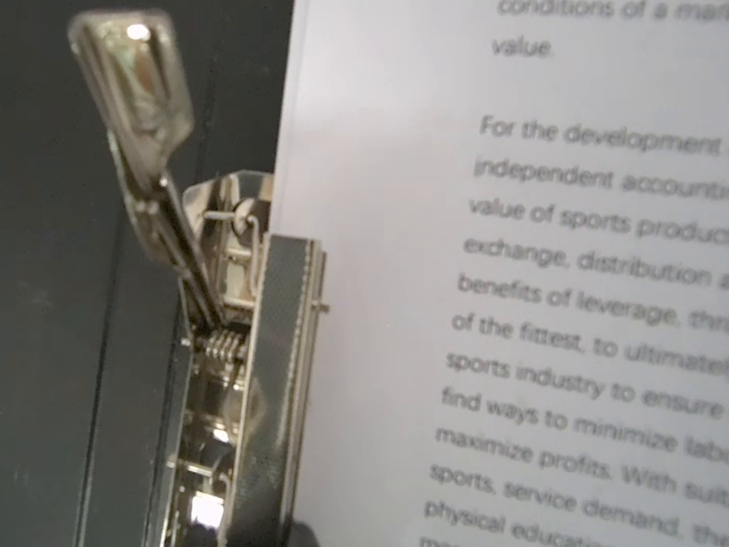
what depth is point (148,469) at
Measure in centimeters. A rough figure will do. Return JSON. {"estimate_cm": 12}
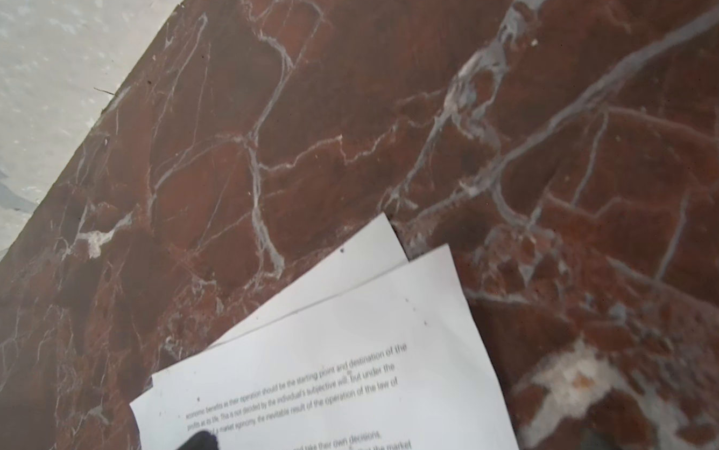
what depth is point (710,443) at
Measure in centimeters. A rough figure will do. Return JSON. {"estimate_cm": 9}
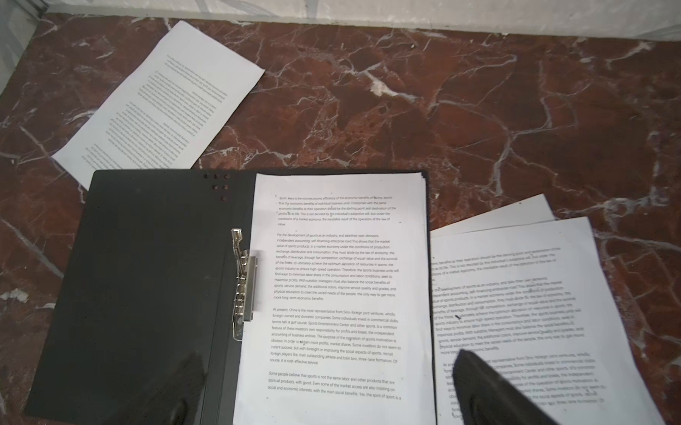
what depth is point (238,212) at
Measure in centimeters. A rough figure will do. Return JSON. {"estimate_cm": 34}
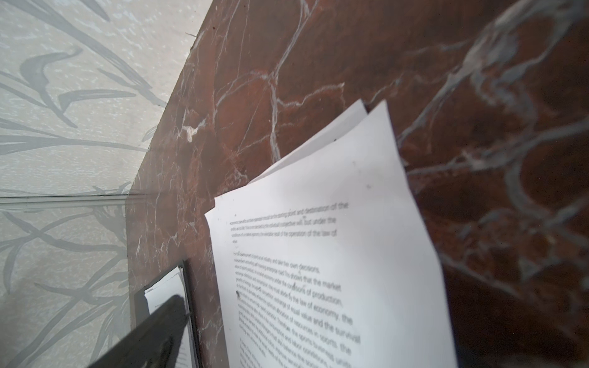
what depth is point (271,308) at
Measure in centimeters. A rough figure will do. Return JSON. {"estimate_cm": 17}
